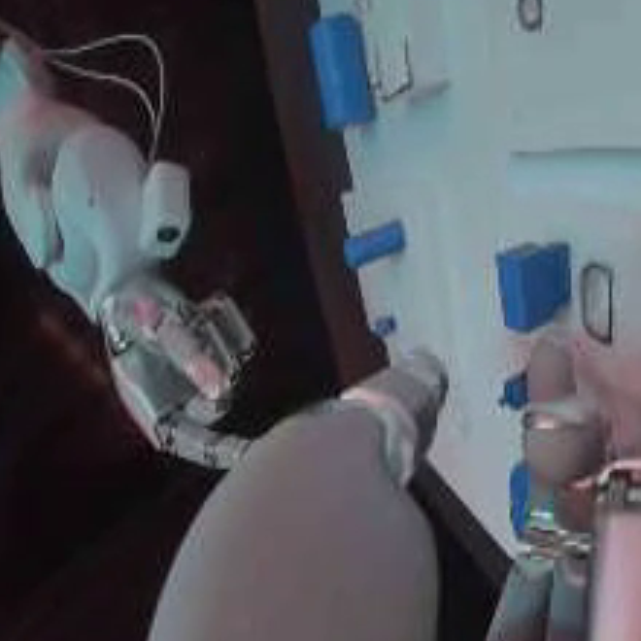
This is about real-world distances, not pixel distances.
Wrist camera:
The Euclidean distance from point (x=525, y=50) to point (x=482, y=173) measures 5.2 cm.
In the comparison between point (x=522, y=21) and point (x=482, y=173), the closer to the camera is point (x=522, y=21).
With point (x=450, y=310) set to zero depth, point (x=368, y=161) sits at 7.0 cm.
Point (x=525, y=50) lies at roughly 11.8 cm from the camera.
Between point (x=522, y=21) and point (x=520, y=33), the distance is 0.4 cm.
